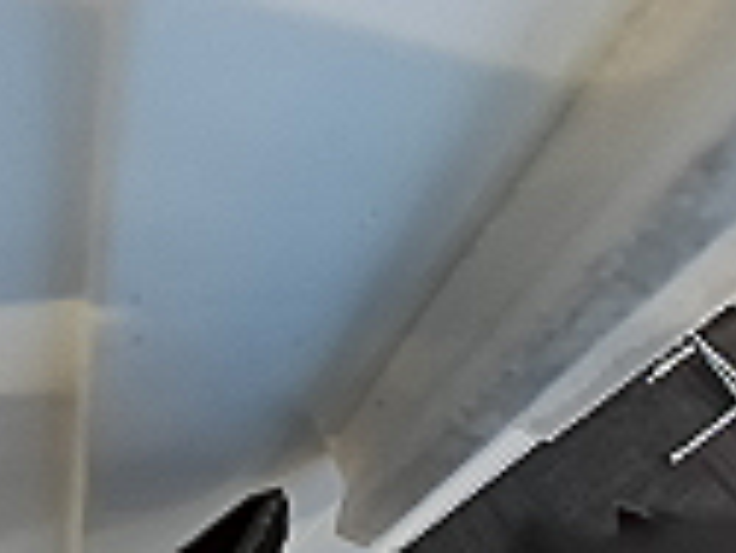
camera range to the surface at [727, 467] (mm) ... 1587
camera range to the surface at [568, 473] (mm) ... 1355
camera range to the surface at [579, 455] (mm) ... 1413
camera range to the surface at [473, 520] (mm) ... 1167
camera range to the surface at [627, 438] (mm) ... 1524
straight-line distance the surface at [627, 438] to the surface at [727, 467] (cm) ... 35.2
